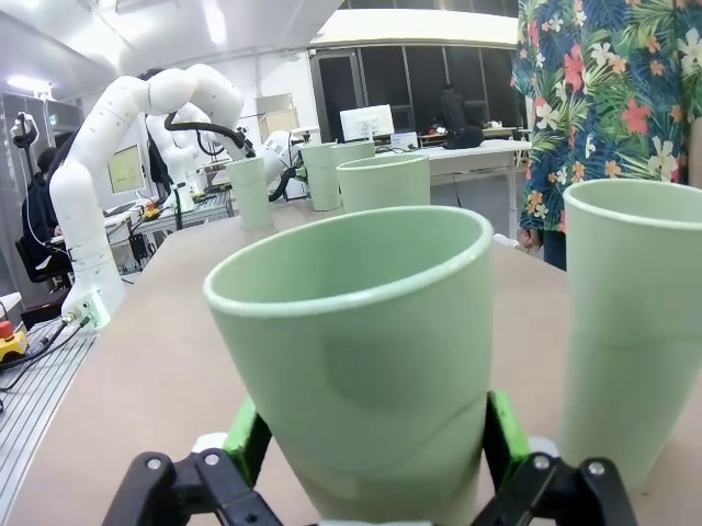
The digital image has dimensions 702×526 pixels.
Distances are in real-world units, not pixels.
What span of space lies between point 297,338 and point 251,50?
654.2 centimetres

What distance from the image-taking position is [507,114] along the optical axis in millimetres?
6272

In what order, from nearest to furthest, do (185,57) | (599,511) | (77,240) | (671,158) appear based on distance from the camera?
(599,511) < (671,158) < (77,240) < (185,57)

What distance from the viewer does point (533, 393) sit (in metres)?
0.268

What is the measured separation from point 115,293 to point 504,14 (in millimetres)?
7133

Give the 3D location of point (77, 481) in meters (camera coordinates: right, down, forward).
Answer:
(-0.216, 0.164, 0.227)

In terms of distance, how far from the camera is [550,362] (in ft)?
0.978

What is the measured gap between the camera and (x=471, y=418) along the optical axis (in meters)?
0.096

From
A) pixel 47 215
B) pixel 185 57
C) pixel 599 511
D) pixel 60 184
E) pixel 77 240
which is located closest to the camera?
pixel 599 511

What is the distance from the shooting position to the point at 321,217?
2.984ft

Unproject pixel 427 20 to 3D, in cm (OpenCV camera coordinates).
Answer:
(120.6, -403.5, 533.5)

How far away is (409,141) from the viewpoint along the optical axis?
491.6cm

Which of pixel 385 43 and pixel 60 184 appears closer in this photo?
pixel 60 184

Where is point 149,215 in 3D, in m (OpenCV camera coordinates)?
(-1.249, -0.359, 2.218)

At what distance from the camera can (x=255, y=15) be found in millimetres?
4186

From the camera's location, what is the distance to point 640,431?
13.8 cm

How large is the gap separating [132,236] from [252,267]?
94.94 inches

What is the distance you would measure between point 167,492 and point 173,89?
0.919 meters

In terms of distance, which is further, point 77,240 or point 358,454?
point 77,240

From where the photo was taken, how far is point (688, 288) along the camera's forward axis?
105 millimetres

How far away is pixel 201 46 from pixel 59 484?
592.5 cm

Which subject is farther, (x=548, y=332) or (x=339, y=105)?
(x=339, y=105)

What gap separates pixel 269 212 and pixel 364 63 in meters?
5.742
